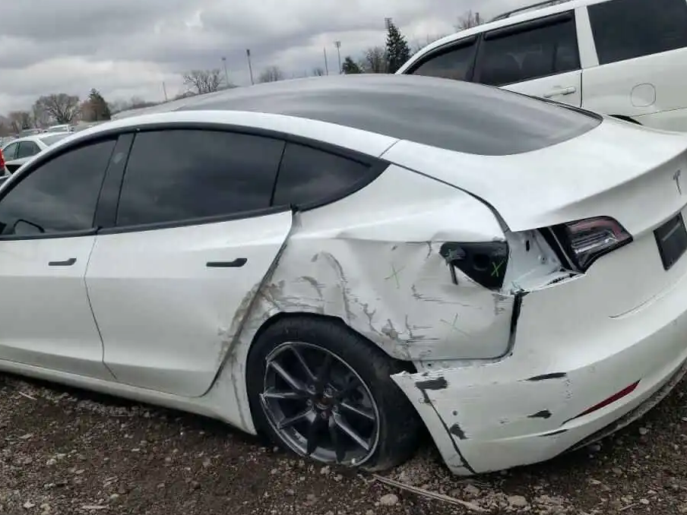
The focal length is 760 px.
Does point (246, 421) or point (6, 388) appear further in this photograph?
point (6, 388)

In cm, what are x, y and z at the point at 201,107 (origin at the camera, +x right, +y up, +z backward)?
(-64, 67, -341)

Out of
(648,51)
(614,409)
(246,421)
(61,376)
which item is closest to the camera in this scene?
(614,409)

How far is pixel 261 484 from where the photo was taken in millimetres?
2975

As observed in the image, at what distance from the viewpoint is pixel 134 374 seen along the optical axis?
339 cm

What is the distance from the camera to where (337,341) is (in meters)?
2.68

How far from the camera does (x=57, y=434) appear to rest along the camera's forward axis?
3732mm

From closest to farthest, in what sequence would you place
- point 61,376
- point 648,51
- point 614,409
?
1. point 614,409
2. point 61,376
3. point 648,51

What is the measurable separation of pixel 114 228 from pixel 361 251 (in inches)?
53.7

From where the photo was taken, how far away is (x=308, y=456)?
9.84 ft

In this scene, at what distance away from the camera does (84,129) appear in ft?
12.7

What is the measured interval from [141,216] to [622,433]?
2199 mm

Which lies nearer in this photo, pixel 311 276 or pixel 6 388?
pixel 311 276

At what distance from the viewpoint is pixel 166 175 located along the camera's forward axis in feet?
10.8

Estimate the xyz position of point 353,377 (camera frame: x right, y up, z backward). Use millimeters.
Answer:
(37, -440, -2747)

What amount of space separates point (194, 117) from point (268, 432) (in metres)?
1.39

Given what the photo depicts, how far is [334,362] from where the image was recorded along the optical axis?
9.16 ft

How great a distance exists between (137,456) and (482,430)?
5.50ft

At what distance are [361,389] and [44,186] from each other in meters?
2.14

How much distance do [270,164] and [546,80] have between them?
4.56 meters

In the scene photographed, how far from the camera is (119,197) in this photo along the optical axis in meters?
3.44

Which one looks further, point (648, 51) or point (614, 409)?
point (648, 51)

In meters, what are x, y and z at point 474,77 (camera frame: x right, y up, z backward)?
(1.24, 1.72, -7.39)
